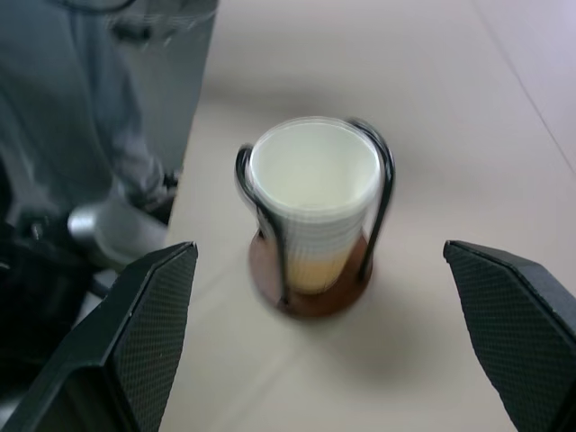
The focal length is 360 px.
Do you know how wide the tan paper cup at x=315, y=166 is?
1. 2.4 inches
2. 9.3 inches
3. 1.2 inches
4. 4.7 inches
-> 1.
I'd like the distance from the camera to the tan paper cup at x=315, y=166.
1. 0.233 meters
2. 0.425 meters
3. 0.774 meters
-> 1.
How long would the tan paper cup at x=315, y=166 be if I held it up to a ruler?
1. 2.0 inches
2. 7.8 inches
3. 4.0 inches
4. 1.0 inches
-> 3.
